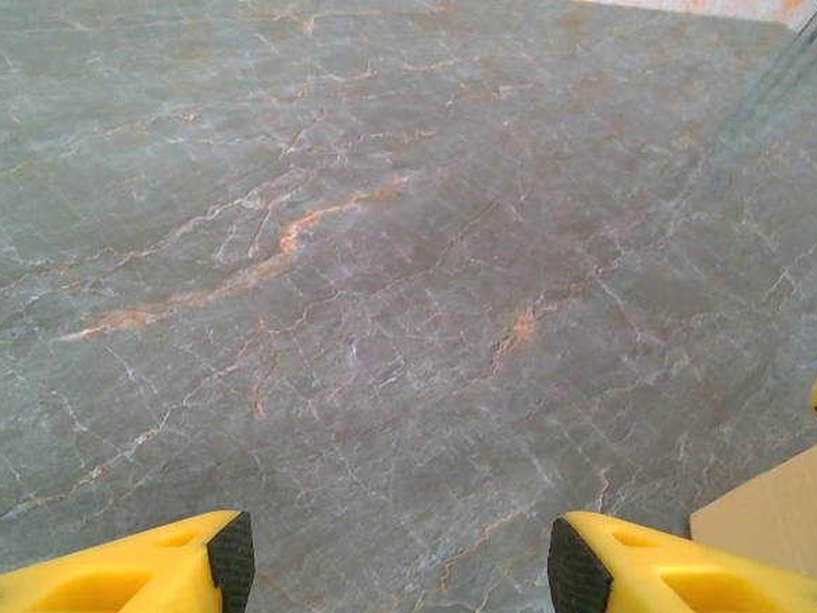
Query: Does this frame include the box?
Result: yes
